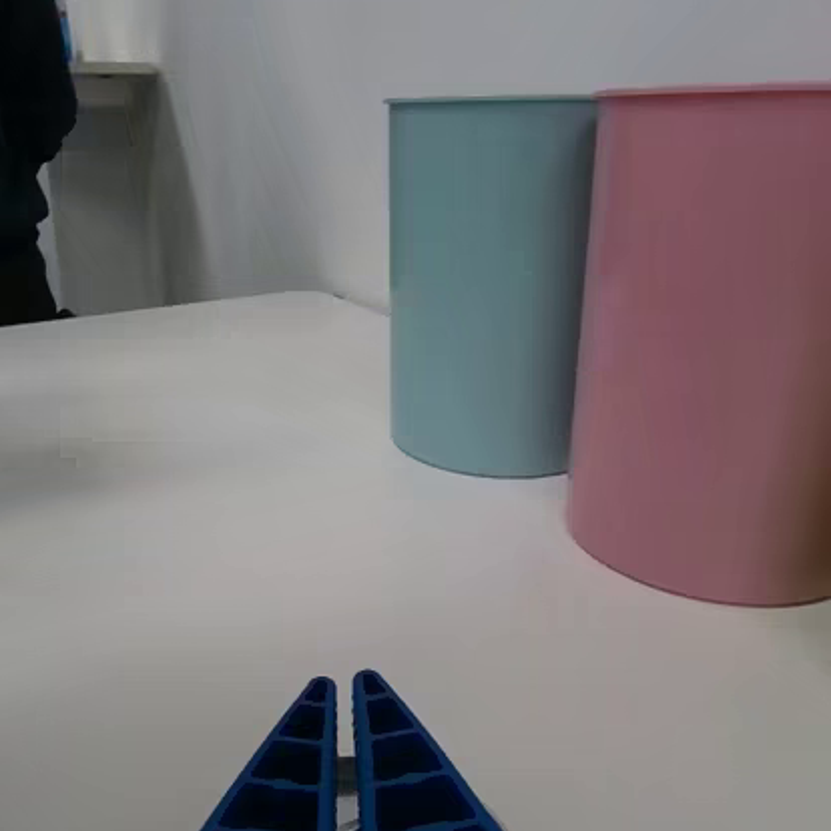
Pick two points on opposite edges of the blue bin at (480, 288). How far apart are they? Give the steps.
True size ≈ 21.6 cm
Edge pixels: (493, 99), (493, 476)
Apparent size = 476 − 99 = 377 px
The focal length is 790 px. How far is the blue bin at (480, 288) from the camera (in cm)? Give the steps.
Depth = focal length × true size ÷ apparent size = 790 × 21.6 ÷ 377 = 45.3 cm
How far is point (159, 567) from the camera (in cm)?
40.8
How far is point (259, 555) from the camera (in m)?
0.418
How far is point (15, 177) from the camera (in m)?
0.986
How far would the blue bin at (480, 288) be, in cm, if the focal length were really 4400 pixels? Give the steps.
Depth = focal length × true size ÷ apparent size = 4400 × 21.6 ÷ 377 = 252.1 cm
